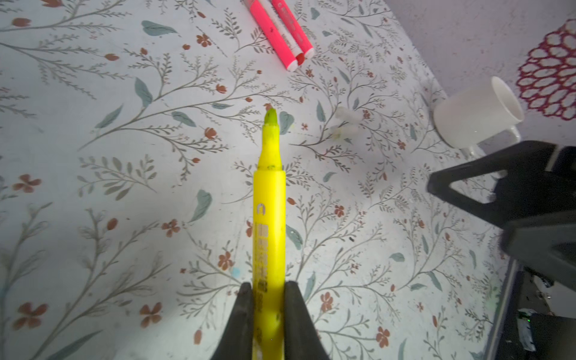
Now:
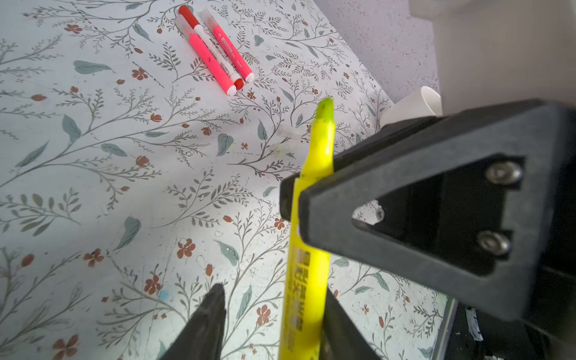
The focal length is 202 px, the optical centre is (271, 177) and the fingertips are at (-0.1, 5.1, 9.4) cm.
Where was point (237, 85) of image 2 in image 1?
[298, 60]
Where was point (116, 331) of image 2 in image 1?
[195, 303]
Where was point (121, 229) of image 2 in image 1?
[194, 201]
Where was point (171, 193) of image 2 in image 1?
[238, 169]
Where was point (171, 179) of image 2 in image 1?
[237, 155]
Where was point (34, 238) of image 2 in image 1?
[117, 202]
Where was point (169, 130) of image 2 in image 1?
[234, 102]
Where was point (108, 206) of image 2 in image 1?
[181, 177]
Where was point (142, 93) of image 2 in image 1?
[206, 61]
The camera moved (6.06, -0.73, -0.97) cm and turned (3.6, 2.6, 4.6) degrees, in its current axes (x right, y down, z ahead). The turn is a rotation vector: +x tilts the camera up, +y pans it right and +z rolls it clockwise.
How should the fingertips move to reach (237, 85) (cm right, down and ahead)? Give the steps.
Same point in image 1: (298, 60)
Lens distortion: small
Corrected for the turn = (298, 60) rotated by (-3.6, -2.6, -4.6) degrees = (279, 75)
Disparity in x = 279 − 237 = 42 px
Pixels from centre = 279 − 271 = 8 px
Depth = (focal length × move right − pixels from centre × move ahead) / disparity = (202 × 6.06 − 8 × (-0.97)) / 42 = (1224.12 − (-7.76)) / 42 = 1231.88 / 42 = 29.3 cm
Right of the camera ≈ -5.0 cm
Down from the camera ≈ -12.5 cm
Offset = (right, down, depth) − fingertips = (-5.0, -12.5, 29.3) − (-0.1, 5.1, 9.4) = (-4.9, -17.6, 19.9) cm
If I closed now, would that point be between the fingertips? no
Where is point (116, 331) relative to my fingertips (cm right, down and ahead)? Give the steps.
Same point in image 1: (195, 303)
Lens distortion: small
Corrected for the turn = (195, 303) rotated by (-3.6, -2.6, -4.6) degrees = (192, 330)
Disparity in x = 192 − 116 = 76 px
Pixels from centre = 192 − 271 = -79 px
Depth = (focal length × move right − pixels from centre × move ahead) / disparity = (202 × 6.06 − (-79) × (-0.97)) / 76 = (1224.12 − 76.63) / 76 = 1147.49 / 76 = 15.1 cm
Right of the camera ≈ -11.6 cm
Down from the camera ≈ 10.8 cm
Offset = (right, down, depth) − fingertips = (-11.6, 10.8, 15.1) − (-0.1, 5.1, 9.4) = (-11.5, 5.7, 5.7) cm
If I closed now, would that point be between the fingertips? no
